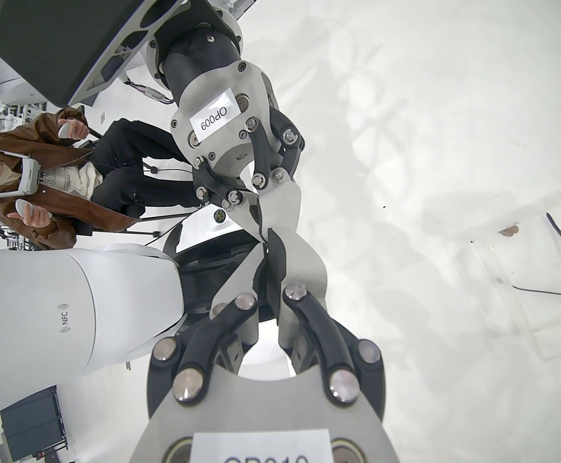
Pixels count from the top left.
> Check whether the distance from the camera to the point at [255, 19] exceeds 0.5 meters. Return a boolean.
False
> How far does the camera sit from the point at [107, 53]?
0.072 meters
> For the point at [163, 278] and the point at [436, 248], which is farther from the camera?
The point at [163, 278]
